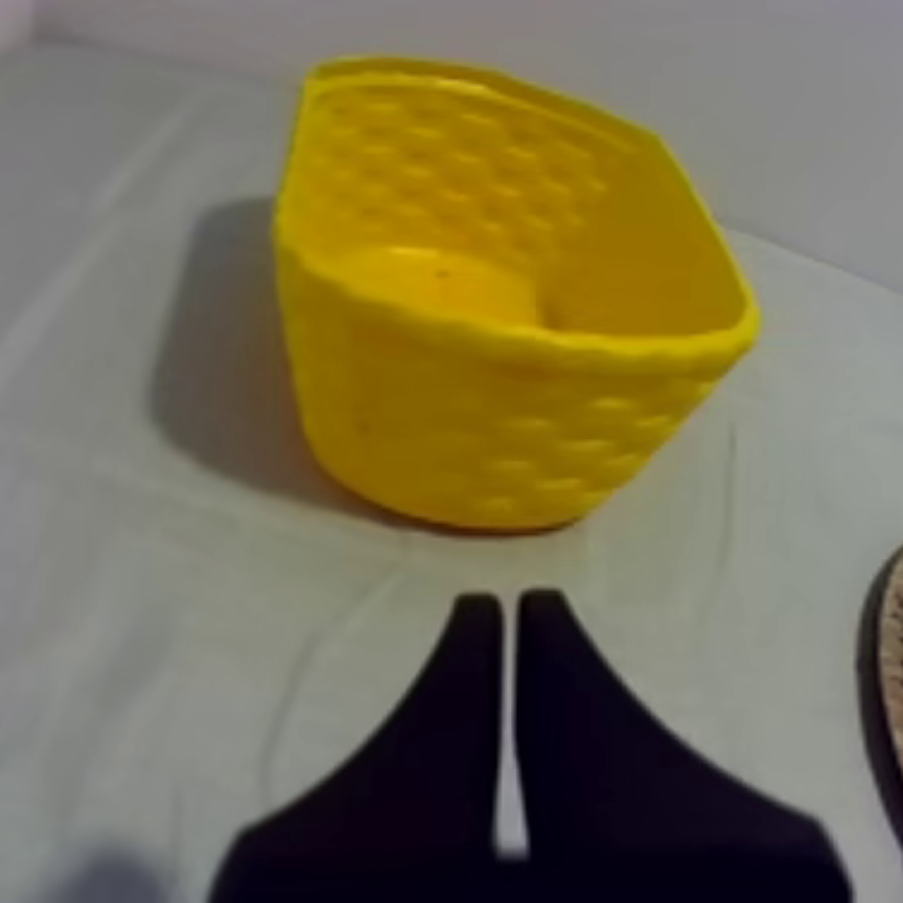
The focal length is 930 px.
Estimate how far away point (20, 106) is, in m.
0.602
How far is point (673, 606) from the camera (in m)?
0.401
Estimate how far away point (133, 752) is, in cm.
27.9
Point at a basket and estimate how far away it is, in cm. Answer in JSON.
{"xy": [507, 385], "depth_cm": 32.3}
